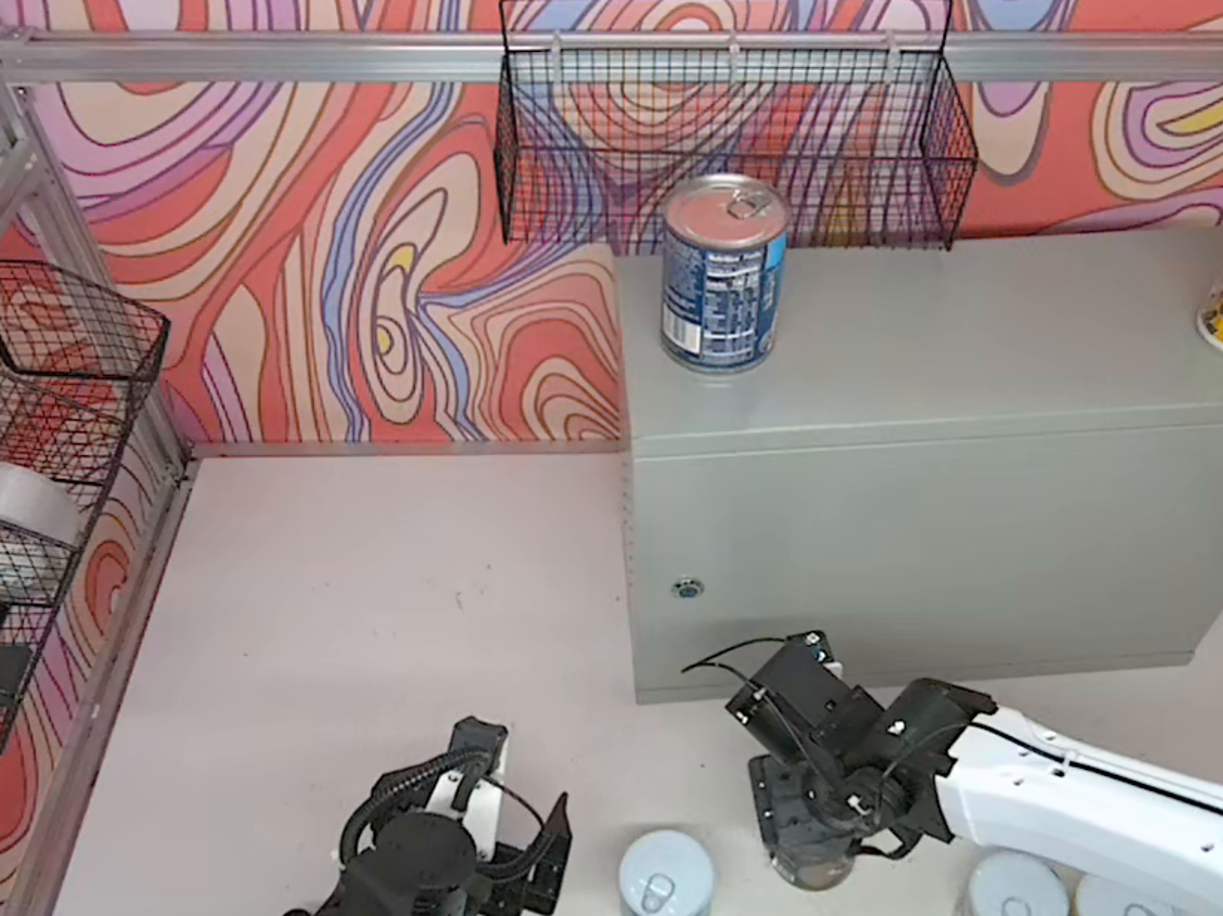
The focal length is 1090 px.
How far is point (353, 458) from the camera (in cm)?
127.0
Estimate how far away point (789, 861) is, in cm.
87.9
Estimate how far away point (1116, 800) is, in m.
0.53
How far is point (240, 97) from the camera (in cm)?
97.0
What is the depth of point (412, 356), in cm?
119.2
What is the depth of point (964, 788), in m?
0.57
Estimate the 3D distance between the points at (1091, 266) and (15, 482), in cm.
83.7
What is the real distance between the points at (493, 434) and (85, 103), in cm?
51.2
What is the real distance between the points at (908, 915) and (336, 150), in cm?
84.7
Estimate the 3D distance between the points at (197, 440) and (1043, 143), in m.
0.96
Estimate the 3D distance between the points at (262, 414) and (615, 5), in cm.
59.8
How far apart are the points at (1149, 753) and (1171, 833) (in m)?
0.54
